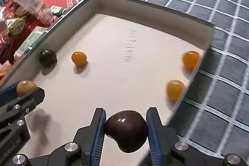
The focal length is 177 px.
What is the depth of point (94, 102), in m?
0.204
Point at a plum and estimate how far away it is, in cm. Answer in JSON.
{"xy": [126, 130], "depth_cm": 10.2}
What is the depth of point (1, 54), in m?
0.500
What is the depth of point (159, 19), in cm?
24.5
